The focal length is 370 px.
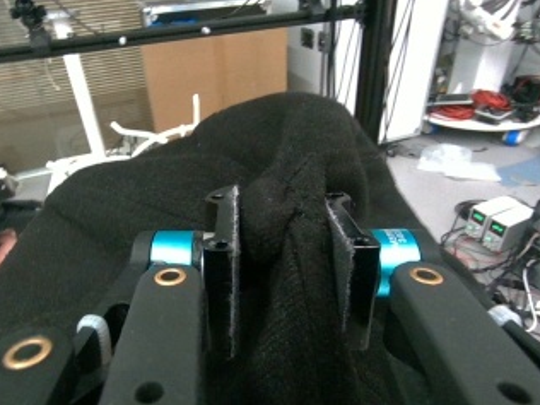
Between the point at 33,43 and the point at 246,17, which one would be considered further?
the point at 246,17

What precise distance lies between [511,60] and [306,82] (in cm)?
168.8

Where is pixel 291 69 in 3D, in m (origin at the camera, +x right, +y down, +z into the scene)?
(0.132, -0.858, 2.413)

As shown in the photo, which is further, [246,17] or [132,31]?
[246,17]

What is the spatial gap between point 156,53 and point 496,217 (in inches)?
66.07

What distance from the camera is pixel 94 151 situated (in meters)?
2.23

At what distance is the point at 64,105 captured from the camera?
8.142 feet

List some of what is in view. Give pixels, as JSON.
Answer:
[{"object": "hat", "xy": [130, 211]}]

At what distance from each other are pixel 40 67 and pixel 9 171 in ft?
2.54

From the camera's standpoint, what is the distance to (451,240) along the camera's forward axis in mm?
1782

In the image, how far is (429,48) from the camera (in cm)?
228.3

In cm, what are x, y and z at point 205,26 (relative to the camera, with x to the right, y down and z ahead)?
(-19.0, -52.0, 108.1)

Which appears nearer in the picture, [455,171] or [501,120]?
[455,171]

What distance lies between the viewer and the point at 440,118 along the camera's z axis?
103.65 inches

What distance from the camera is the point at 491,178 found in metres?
2.20

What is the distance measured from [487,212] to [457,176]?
0.60 metres

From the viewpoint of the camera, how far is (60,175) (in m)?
2.27

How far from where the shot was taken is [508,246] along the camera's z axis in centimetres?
165.7
